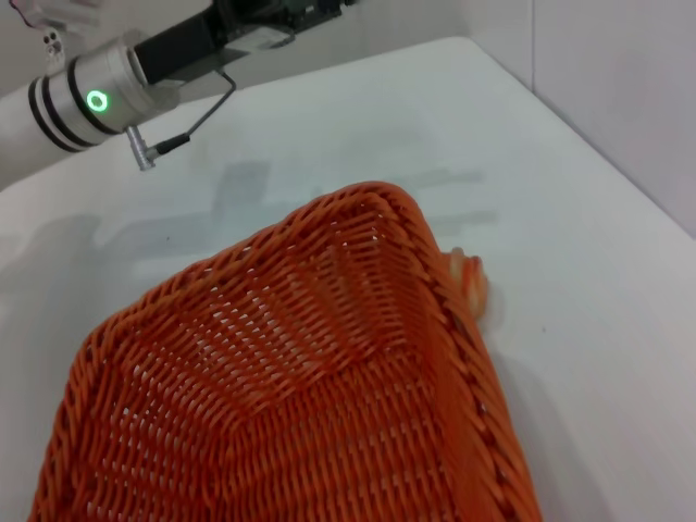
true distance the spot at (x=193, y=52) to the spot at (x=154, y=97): 45 mm
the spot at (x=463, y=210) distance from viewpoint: 532 mm
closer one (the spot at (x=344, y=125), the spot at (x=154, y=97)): the spot at (x=154, y=97)
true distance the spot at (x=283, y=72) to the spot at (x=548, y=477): 677 mm
